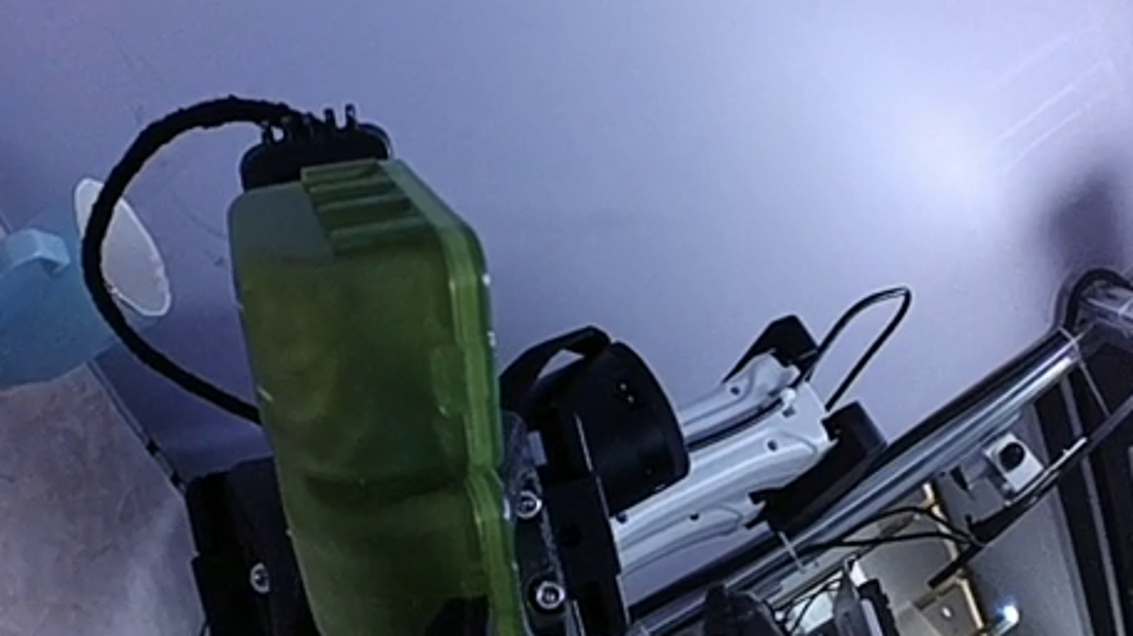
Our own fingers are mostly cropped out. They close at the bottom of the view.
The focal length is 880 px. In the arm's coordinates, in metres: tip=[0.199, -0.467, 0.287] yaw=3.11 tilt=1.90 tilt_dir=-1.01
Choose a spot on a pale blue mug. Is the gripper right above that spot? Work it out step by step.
Pale blue mug: pixel (26, 319)
Spot straight below the gripper: below the picture
Error right in the picture ≈ -0.192 m
Error up in the picture ≈ 0.267 m
Picture right, in the arm's axes = (cos(yaw), sin(yaw)) = (cos(3.11), sin(3.11)) = (-1.000, 0.032)
Picture up, in the arm's axes = (-sin(yaw), cos(yaw)) = (-0.032, -1.000)
Move = error right × picture right + error up × picture up = -0.192 × (-1.000, 0.032) + 0.267 × (-0.032, -1.000) = (0.183, -0.273) m
Target = tip + move = (0.199, -0.467) + (0.183, -0.273) = (0.382, -0.740) m
Length of the move = √(0.183² + (-0.273)²) = 0.329 m
Lined up (within 0.02 m)? 0.329 ≥ 0.02, so no
